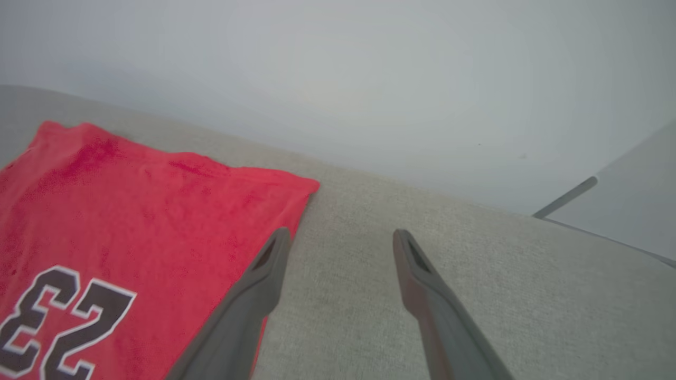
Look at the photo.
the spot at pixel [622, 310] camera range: 24.6 centimetres
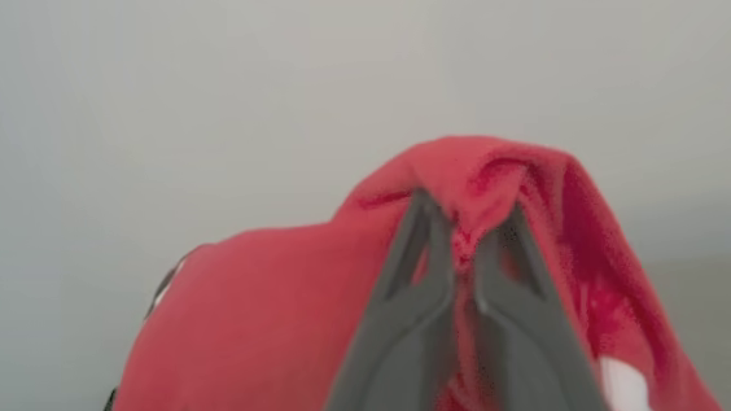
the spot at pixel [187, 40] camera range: 54.4 centimetres
